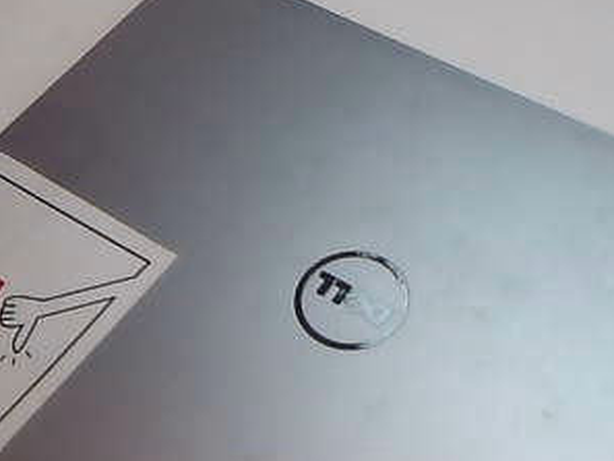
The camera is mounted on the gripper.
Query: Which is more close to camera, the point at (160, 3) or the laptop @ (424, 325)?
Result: laptop @ (424, 325)
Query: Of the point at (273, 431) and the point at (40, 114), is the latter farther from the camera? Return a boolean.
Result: true
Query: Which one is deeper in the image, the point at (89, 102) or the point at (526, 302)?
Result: point at (89, 102)
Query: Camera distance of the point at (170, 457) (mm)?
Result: 302
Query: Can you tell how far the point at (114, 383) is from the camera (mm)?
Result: 320
